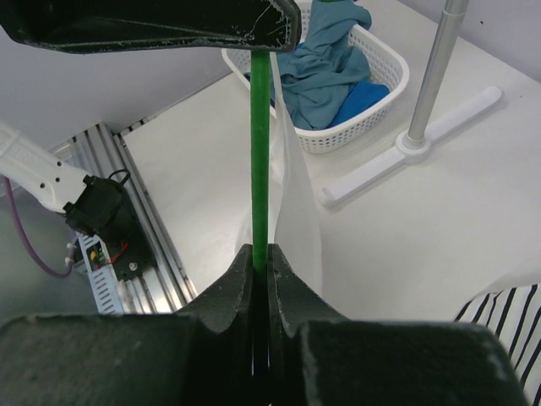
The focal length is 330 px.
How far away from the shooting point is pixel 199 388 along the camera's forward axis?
3.6cm

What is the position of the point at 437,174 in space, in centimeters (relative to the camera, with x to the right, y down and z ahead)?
(27.6, -5.1, 54.3)

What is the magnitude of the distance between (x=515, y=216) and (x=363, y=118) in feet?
0.882

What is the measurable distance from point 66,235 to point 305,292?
675 mm

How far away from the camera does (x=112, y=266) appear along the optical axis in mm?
572

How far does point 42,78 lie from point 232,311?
0.756 m

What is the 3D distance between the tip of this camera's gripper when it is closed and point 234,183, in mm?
473

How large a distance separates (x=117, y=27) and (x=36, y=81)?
697 millimetres

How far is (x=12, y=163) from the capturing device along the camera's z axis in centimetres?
40.3

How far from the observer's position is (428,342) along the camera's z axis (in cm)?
3.2

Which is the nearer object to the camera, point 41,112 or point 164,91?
point 41,112

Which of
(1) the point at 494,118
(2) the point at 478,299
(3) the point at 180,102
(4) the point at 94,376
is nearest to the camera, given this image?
(4) the point at 94,376

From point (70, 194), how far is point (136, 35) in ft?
1.424

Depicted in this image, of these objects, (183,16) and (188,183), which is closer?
(183,16)

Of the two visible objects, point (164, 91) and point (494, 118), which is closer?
point (494, 118)

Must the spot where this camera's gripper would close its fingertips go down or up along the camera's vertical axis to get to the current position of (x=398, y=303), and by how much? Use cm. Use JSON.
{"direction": "down", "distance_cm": 11.7}

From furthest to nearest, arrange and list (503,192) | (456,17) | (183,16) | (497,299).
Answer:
(503,192) > (497,299) > (456,17) > (183,16)

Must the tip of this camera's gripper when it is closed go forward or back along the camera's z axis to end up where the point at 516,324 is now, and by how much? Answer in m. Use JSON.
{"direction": "forward", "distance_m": 0.233}

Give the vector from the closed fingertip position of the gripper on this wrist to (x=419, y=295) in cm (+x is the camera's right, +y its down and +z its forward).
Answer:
(21.4, 10.6, 31.4)

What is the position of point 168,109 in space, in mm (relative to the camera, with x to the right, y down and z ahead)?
(-229, -217, 744)

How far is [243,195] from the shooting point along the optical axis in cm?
59.8

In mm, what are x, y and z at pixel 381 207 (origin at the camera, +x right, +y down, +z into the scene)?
(180, 3, 536)

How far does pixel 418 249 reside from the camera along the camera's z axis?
1.617 ft

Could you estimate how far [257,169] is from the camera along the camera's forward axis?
0.109m

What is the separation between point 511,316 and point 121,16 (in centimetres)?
47.5

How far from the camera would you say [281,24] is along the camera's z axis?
0.307 feet

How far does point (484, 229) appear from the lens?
1.599 feet
